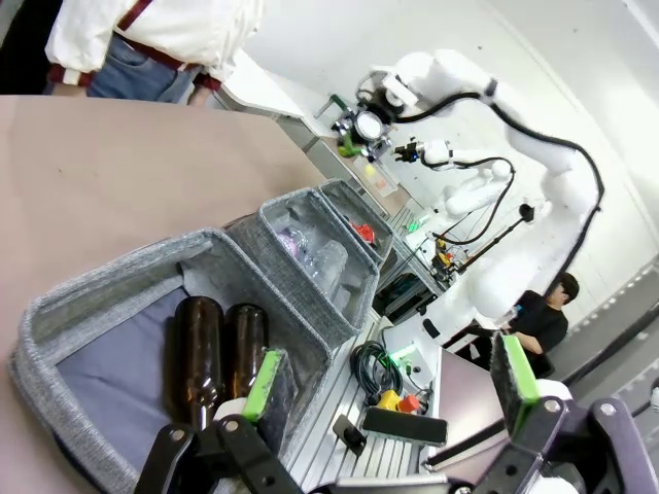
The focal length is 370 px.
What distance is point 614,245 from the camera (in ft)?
7.547

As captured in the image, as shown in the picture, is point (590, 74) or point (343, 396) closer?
point (343, 396)

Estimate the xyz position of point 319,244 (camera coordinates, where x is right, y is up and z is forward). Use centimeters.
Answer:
(-1.9, 1.6, 73.7)

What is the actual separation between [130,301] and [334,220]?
447mm

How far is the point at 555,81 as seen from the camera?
6.993ft

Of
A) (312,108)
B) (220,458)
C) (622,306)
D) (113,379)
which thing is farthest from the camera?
(622,306)

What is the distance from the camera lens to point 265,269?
1.549ft

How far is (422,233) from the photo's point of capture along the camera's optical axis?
79.44 inches

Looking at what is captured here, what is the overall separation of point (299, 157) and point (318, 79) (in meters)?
1.815

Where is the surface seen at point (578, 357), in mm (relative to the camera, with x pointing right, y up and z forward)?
(1932, -817, 2371)

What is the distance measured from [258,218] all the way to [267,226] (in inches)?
0.63

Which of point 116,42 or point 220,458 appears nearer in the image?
point 220,458

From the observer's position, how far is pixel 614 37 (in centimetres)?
182.7

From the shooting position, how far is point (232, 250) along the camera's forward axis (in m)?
0.433

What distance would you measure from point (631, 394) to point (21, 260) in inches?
103.36

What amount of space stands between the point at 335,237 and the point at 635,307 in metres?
2.759

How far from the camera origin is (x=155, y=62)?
0.627m

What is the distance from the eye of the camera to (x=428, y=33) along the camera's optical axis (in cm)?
233.6

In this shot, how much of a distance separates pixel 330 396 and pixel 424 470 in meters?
0.297

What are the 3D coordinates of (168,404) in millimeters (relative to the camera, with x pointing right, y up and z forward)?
(-155, -146, 316)

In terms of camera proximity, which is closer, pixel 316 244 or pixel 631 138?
pixel 316 244

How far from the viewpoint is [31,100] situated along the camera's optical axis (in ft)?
1.299

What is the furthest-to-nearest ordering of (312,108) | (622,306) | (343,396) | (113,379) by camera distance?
(622,306) > (312,108) > (343,396) > (113,379)
